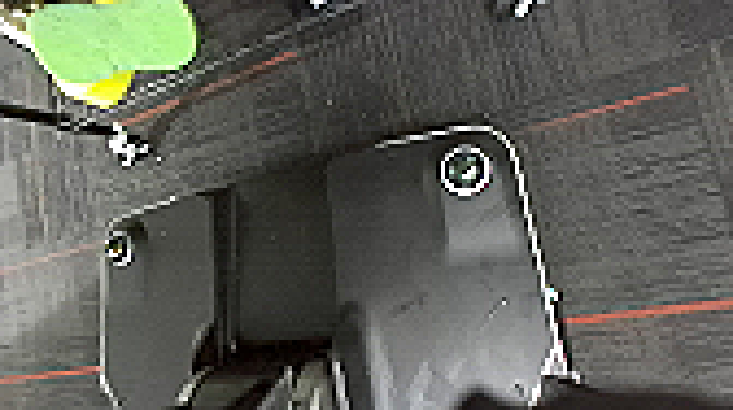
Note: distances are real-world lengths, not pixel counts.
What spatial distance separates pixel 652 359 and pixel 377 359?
464mm

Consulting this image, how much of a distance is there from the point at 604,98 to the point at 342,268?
20.10 inches

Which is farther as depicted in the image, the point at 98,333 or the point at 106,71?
the point at 98,333

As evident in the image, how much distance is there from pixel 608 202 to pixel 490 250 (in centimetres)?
33.7

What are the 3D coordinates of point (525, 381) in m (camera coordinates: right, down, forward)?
(0.170, 0.174, 0.380)

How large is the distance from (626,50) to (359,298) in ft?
1.897

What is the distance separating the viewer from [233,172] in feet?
2.818

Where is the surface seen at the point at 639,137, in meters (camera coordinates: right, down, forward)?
(0.445, -0.112, 0.595)

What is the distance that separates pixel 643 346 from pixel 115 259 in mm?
840

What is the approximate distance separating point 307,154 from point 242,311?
36.8cm

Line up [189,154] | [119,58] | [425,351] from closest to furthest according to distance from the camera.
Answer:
[425,351], [119,58], [189,154]

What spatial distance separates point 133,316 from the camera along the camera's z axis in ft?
1.904

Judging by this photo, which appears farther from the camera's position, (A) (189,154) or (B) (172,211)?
(A) (189,154)

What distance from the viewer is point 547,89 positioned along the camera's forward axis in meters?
0.643

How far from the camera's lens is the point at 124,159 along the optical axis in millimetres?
910

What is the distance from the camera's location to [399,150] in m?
0.455

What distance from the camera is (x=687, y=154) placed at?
573mm

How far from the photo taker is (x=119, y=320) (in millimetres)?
590

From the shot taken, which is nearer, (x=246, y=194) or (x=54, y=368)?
(x=246, y=194)

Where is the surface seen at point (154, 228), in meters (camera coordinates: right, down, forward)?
(-0.313, 0.032, 0.591)

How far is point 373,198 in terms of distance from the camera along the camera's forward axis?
0.461m

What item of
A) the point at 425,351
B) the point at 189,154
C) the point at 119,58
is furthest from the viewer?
the point at 189,154

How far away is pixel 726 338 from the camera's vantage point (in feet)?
1.817
